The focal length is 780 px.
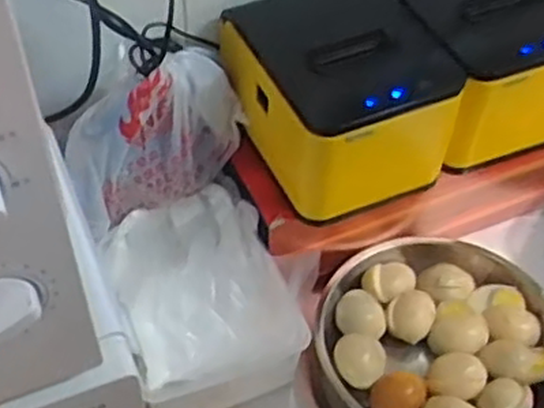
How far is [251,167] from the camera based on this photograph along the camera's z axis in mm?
705

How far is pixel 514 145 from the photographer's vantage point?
69.5cm

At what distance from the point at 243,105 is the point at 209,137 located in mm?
43

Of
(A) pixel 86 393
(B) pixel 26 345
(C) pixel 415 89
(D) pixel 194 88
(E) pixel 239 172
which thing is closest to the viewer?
(B) pixel 26 345

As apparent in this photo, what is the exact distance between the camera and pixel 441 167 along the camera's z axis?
2.246 ft

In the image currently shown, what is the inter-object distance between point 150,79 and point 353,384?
1.019 ft

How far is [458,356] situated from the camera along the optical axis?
27.48 inches

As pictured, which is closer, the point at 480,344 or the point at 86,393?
the point at 86,393

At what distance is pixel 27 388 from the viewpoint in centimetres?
39.0

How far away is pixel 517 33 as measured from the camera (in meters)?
0.682

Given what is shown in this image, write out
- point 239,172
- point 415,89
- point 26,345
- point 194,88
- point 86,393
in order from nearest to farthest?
1. point 26,345
2. point 86,393
3. point 415,89
4. point 194,88
5. point 239,172

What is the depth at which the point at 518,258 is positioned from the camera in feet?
2.743

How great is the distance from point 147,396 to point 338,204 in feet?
0.710

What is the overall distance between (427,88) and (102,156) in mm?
256

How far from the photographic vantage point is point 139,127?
2.007 feet

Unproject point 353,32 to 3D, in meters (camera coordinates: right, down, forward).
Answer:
(0.064, -0.137, 0.637)

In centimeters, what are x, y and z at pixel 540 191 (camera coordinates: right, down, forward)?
(26.9, -1.2, 82.0)

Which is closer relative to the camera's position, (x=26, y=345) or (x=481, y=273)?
(x=26, y=345)

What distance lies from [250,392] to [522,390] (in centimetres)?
22.7

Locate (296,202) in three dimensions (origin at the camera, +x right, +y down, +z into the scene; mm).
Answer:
(20, -1, 648)

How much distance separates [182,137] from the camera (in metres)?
0.666

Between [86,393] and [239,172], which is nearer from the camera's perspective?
[86,393]

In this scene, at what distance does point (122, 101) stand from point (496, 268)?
38.9cm
